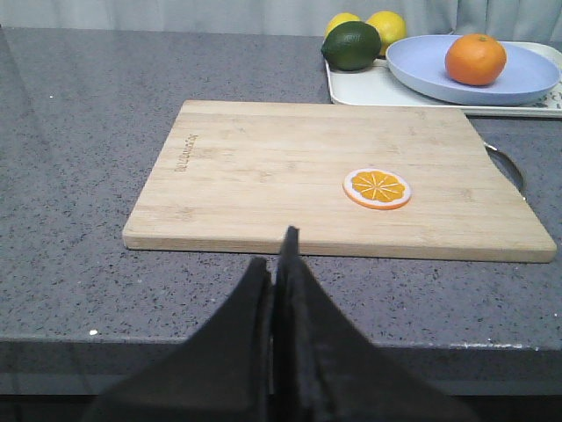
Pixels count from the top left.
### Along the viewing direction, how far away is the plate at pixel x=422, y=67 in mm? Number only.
656

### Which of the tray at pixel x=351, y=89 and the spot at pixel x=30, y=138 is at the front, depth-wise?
spot at pixel x=30, y=138

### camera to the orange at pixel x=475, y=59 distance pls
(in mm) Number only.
552

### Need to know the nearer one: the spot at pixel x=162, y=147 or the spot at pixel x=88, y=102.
spot at pixel x=162, y=147

